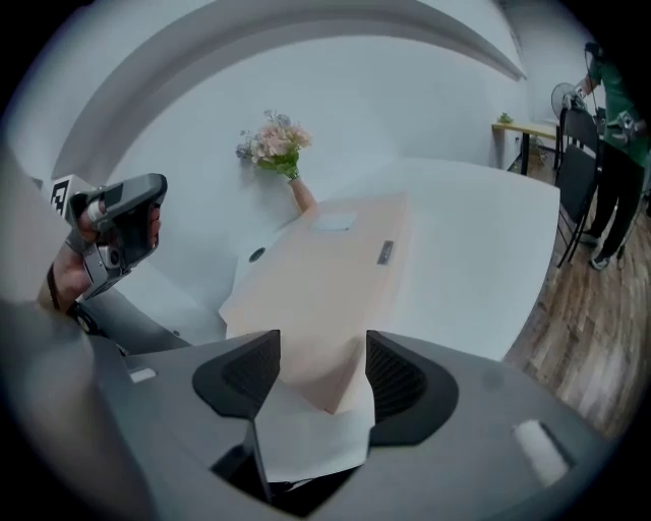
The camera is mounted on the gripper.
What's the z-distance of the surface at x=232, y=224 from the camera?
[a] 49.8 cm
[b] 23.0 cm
a

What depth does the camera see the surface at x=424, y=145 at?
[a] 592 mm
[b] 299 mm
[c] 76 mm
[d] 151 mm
a

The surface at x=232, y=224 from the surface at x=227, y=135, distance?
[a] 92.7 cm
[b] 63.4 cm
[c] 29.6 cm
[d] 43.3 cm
c

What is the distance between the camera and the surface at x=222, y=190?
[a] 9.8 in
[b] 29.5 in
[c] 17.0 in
c

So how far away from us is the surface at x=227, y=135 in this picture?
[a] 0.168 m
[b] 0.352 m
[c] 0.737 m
b

